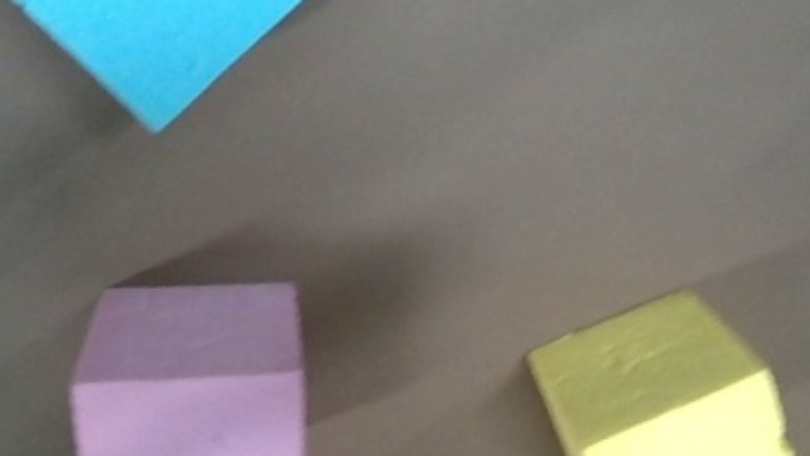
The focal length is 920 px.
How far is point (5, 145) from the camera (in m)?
0.283
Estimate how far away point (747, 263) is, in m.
0.329
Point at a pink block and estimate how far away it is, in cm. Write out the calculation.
Location: (190, 419)
Opposite edges: (74, 424), (303, 416)
Apparent size = √((303 - 74)² + (424 - 416)²) = 229 px
Actual size ≈ 6.3 cm
Distance from the camera = focal length × actual size / apparent size = 920 × 6.3 / 229 = 25.3 cm
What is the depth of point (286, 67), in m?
0.286
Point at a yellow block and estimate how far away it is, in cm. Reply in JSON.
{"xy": [662, 402], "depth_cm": 28.2}
